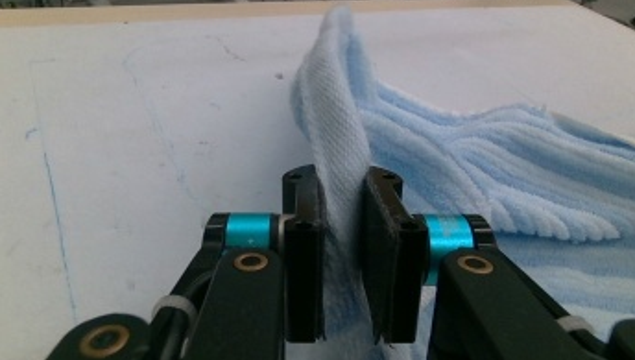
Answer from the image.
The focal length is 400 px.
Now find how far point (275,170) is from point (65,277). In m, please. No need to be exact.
about 0.10 metres
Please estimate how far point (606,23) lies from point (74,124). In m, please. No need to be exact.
about 0.68 metres
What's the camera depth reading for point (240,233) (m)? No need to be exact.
about 0.08 metres
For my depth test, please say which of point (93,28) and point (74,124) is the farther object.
point (93,28)
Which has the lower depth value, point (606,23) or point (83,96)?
point (83,96)
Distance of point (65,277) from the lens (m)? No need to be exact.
about 0.14 metres
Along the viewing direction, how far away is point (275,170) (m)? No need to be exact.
about 0.20 metres
